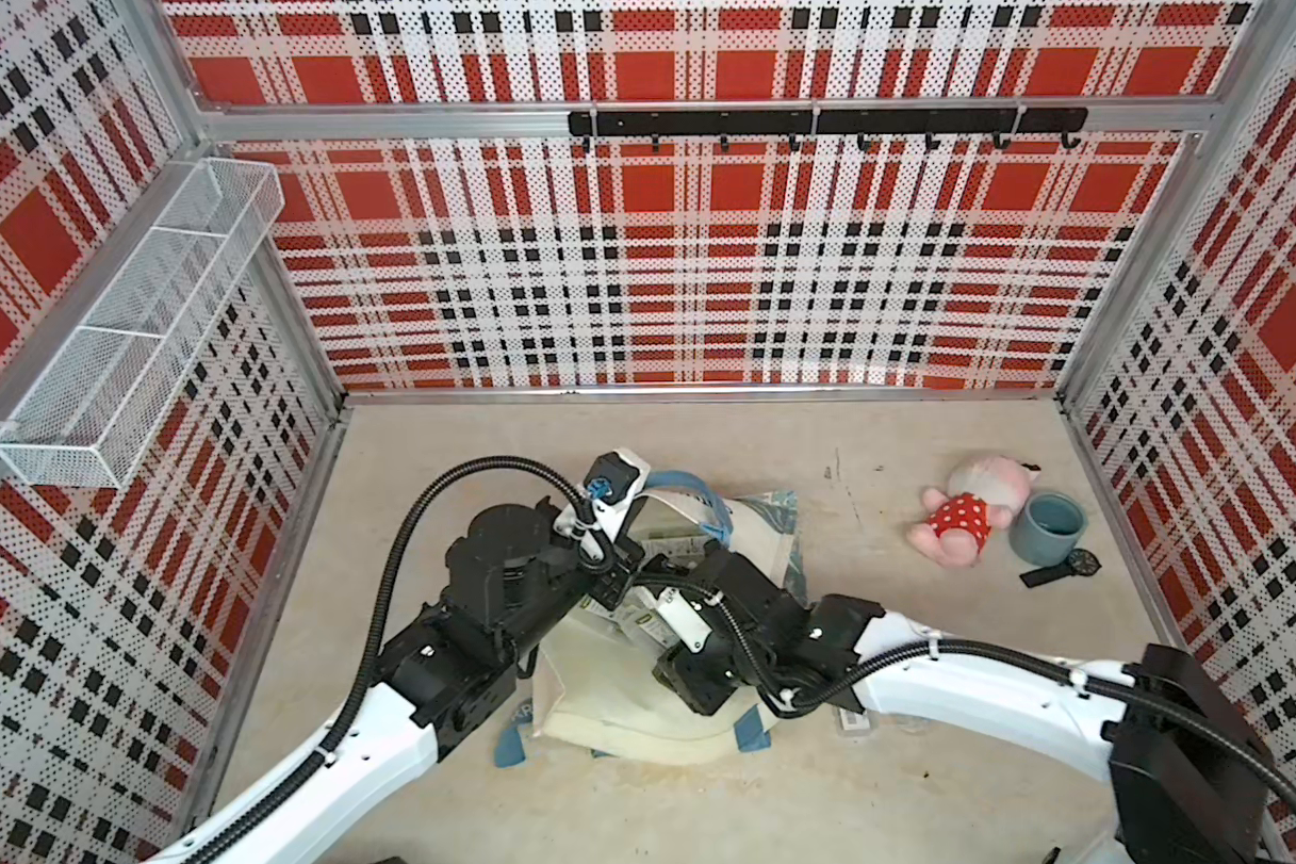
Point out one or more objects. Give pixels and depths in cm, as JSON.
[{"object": "teal ceramic cup", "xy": [1053, 523], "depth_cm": 103.3}, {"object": "white wire mesh basket", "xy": [211, 237], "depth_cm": 79.2}, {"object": "pink plush toy", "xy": [977, 501], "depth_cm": 101.8}, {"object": "small black tool", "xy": [1081, 560], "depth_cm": 103.2}]
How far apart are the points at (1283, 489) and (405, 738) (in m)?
0.924
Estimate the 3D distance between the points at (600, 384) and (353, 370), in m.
0.390
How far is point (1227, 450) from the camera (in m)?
0.936
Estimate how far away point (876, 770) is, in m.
0.875
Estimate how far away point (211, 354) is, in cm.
97.3
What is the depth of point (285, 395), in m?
1.158
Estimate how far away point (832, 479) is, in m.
1.129
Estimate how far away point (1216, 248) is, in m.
0.947
